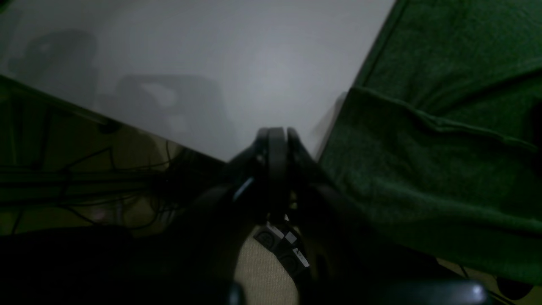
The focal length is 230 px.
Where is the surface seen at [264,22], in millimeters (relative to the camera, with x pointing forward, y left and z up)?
(200, 10, 116)

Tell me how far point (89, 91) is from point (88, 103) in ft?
0.035

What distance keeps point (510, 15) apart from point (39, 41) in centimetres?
42.3

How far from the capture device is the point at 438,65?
185 mm

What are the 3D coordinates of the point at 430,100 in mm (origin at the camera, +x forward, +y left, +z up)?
(182, -123, 44)

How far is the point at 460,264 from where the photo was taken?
0.173 metres

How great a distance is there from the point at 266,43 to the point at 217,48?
0.140 feet

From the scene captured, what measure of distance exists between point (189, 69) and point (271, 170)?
15.3 centimetres

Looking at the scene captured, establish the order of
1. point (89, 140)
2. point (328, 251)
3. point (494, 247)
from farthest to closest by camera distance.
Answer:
point (89, 140)
point (494, 247)
point (328, 251)

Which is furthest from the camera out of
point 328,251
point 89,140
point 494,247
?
point 89,140

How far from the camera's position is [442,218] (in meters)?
0.169

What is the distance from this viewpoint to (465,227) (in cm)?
16.9

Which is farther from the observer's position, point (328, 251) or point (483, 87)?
point (483, 87)

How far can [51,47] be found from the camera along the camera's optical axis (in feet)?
0.704

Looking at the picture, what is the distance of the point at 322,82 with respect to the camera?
19.0 centimetres

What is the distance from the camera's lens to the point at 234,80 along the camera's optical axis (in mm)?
197

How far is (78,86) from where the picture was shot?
0.208 metres

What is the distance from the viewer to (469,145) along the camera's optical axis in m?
0.177

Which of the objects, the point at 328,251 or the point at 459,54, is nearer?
the point at 328,251

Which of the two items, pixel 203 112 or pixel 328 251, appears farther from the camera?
pixel 203 112

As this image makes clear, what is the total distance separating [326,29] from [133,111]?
0.181 meters

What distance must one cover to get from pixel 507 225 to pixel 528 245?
0.024 m

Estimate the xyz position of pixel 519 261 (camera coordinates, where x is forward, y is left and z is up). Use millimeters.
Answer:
(164, -179, -78)
